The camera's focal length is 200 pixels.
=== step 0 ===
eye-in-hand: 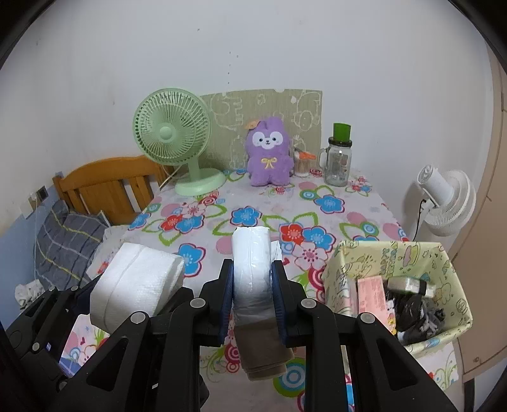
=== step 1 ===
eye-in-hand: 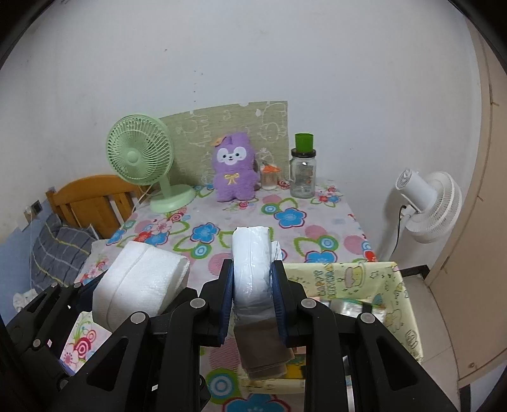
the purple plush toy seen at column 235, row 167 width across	12.7 cm
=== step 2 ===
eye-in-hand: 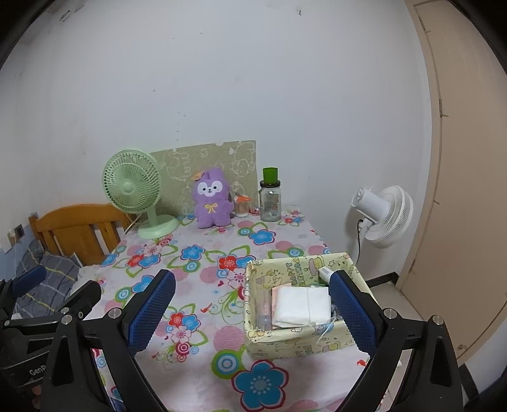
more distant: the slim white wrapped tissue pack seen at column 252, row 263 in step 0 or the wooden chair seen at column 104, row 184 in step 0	the wooden chair
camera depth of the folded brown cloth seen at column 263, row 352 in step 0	9.2 cm
